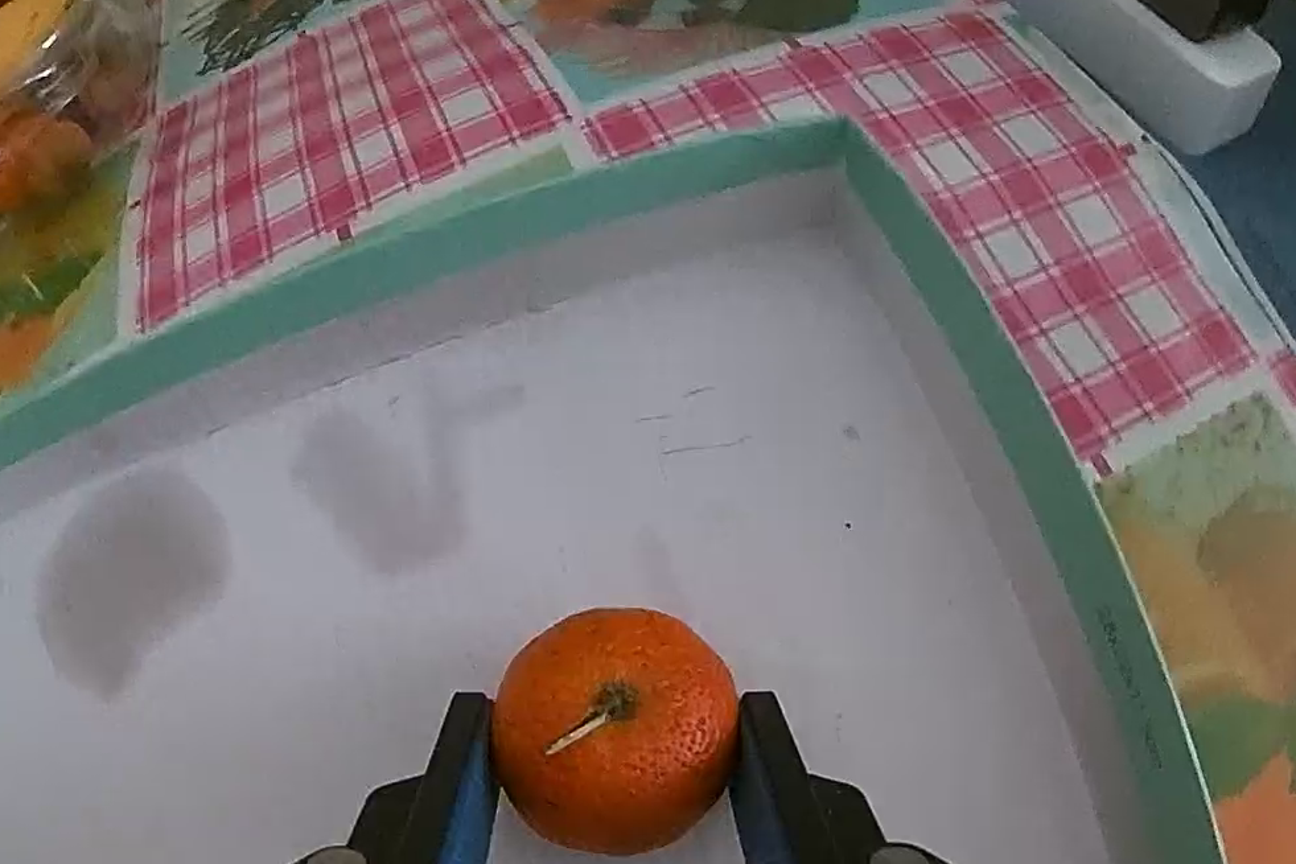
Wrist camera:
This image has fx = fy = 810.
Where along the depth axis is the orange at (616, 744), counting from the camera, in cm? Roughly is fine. About 10 cm from the camera.
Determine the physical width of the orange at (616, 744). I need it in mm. My estimate is 33 mm.
